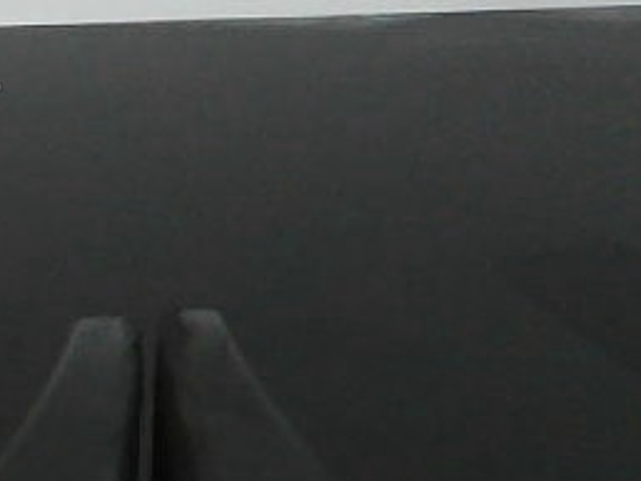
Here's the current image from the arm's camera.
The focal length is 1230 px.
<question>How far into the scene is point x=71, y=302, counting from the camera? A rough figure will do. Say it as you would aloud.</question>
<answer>Fifty-one centimetres</answer>
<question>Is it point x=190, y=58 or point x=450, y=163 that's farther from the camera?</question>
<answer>Point x=190, y=58</answer>
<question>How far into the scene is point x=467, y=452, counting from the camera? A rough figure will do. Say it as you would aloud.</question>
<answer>Forty-four centimetres</answer>
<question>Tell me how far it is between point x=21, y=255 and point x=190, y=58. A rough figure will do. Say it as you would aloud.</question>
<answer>Twenty-eight centimetres</answer>
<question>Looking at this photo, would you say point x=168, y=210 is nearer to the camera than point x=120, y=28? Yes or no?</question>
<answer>Yes</answer>
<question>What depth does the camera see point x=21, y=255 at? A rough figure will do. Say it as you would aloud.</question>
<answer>Fifty-five centimetres</answer>
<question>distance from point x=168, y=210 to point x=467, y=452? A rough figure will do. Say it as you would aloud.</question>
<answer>Twenty-one centimetres</answer>
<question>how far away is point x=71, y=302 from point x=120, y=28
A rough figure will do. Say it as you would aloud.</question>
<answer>Thirty-seven centimetres</answer>
